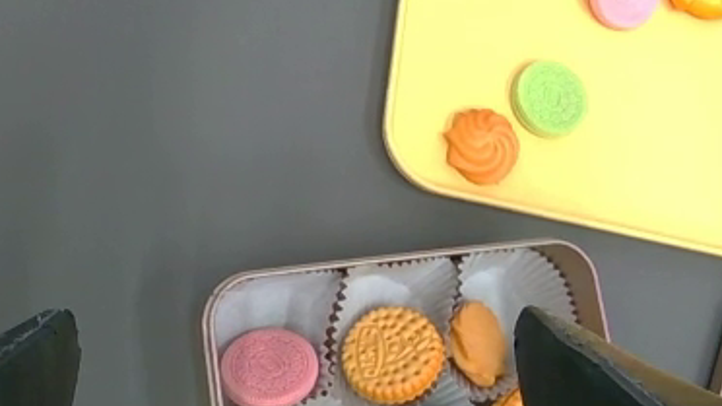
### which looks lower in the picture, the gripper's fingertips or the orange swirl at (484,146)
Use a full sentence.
The gripper's fingertips are lower in the picture.

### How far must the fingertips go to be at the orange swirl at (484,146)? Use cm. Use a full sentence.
The gap from the gripper tips to the orange swirl at (484,146) is around 27.5 centimeters.

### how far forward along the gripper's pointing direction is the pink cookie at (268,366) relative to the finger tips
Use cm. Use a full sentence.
Along the tool axis, the pink cookie at (268,366) sits beyond the tool tip by 9.2 centimeters.

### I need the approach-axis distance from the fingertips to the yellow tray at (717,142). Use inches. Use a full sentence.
To be level with the yellow tray at (717,142), the gripper must still advance 9.9 inches.

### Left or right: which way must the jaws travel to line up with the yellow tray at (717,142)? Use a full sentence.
In the photo, the yellow tray at (717,142) is found to the right of the gripper.

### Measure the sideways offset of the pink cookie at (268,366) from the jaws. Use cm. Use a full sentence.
The side-to-side move that centers the gripper on the pink cookie at (268,366) is 1.1 centimeters left.

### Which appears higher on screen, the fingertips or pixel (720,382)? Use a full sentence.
The fingertips are higher in the 2D image.

